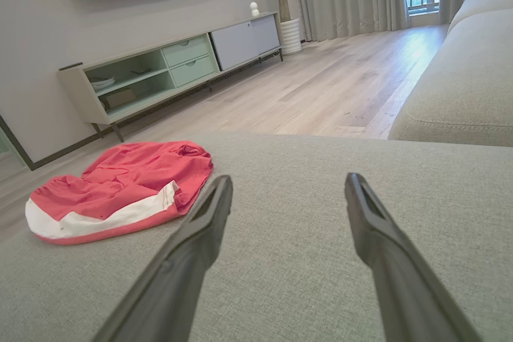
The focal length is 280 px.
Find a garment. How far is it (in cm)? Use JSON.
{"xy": [137, 188], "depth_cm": 35.1}
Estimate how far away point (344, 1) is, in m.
3.380
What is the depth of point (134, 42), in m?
2.106
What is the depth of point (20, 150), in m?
1.661
